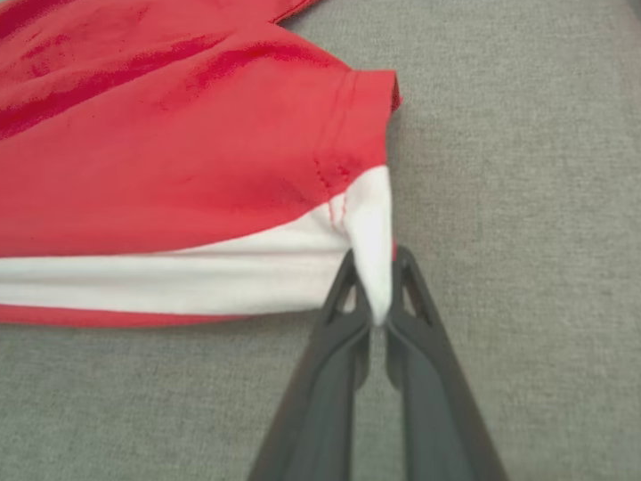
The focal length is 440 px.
- Let me check the distance from the spot at pixel (281, 129) to the garment at pixel (127, 151).
A. 0.072 m B. 0.042 m C. 0.025 m
- A
- What depth does the camera see the spot at pixel (281, 129) at?
A. 0.061 m B. 0.105 m C. 0.306 m D. 0.179 m
- D
- Tell me if the spot at pixel (636, 351) is farther away than the spot at pixel (15, 180).
A. No B. Yes
- A
- Estimate how far from the lens the garment at pixel (127, 151) is.
A. 0.097 m B. 0.140 m C. 0.067 m D. 0.202 m
- D
- From this vantage point, how far off is the spot at pixel (69, 301)?
A. 0.504 m B. 0.112 m C. 0.185 m D. 0.305 m
- C
- Find the distance between the spot at pixel (166, 122) and the camera.
A. 0.205 m B. 0.073 m C. 0.044 m D. 0.123 m
- A
- Where along the depth axis is the spot at pixel (145, 429), counting from the camera?
A. 0.169 m B. 0.099 m
- A
